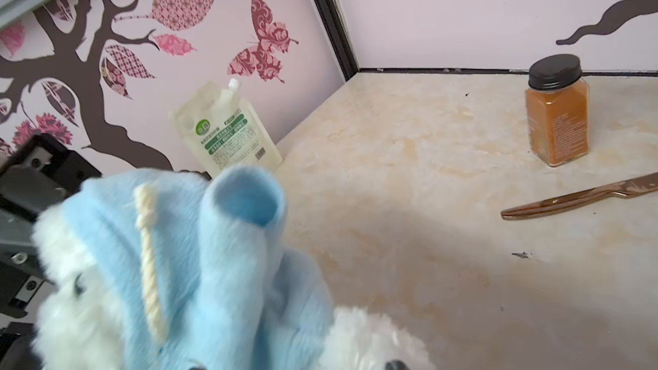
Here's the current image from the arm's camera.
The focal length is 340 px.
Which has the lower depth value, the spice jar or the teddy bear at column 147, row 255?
The teddy bear
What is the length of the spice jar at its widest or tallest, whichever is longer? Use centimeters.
Approximately 11.0 cm
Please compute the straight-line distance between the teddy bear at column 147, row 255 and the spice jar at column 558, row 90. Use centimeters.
Approximately 39.8 cm
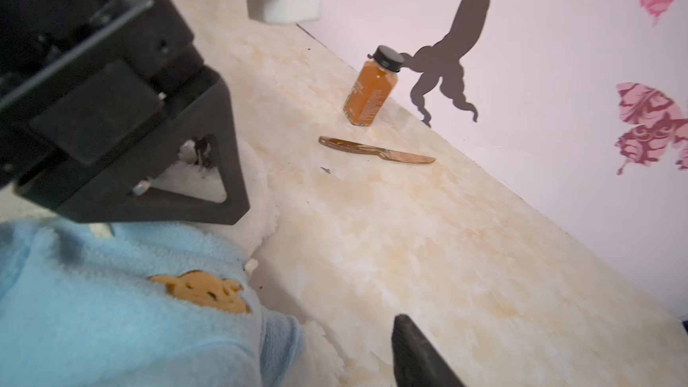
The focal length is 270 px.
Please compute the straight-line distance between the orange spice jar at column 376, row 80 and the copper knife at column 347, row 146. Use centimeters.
Approximately 9.5 cm
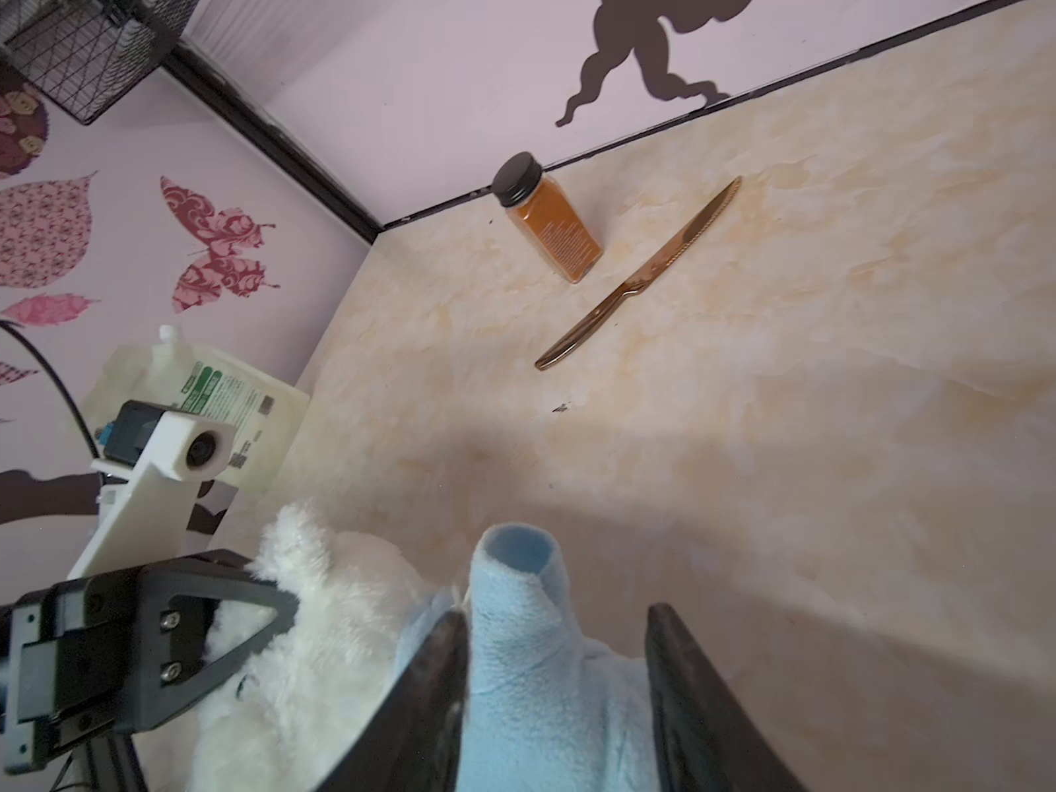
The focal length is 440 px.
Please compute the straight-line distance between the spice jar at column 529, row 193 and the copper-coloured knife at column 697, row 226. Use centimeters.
Approximately 13.6 cm
